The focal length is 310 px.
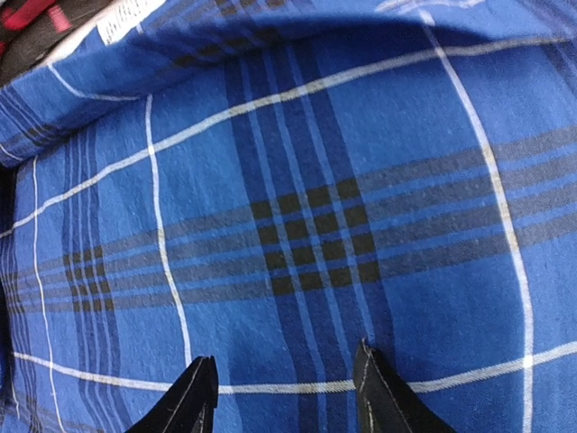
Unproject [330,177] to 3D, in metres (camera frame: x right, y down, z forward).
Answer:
(0.017, -0.012, 0.104)

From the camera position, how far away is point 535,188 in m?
0.078

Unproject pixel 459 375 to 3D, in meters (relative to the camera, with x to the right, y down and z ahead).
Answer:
(0.058, 0.053, 0.080)

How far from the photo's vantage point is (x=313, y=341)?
10.0 centimetres

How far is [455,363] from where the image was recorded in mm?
82

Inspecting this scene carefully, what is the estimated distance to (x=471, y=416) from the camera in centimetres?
7.6

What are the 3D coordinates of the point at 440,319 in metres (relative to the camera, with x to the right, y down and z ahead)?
(0.051, 0.034, 0.086)

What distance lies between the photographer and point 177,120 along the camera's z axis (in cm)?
13.0

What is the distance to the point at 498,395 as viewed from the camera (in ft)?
0.242

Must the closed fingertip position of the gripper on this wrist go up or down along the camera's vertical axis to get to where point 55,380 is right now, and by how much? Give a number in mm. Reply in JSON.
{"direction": "down", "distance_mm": 63}

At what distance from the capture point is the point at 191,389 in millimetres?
69

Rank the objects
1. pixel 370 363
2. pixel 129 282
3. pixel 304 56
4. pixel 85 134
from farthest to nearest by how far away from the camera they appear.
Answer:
pixel 85 134, pixel 129 282, pixel 304 56, pixel 370 363

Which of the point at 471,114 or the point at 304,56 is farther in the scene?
the point at 304,56

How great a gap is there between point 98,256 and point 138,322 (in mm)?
43

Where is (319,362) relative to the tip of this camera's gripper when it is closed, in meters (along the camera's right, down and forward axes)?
(0.012, -0.001, 0.005)

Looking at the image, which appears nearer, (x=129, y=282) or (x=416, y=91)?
(x=416, y=91)

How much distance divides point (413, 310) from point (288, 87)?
3.58 inches

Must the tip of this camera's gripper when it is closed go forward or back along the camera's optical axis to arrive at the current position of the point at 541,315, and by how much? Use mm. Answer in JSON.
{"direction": "back", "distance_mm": 21}

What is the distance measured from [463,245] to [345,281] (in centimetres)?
4.0

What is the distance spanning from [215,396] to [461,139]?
117mm

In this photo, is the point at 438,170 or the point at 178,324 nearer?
the point at 438,170

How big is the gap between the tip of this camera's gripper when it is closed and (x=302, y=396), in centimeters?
1.6

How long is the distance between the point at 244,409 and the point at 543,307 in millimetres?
113

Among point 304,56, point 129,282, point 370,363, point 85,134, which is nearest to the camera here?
point 370,363

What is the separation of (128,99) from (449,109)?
5.73 inches

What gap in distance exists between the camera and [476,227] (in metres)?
0.085

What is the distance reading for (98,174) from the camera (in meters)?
0.145
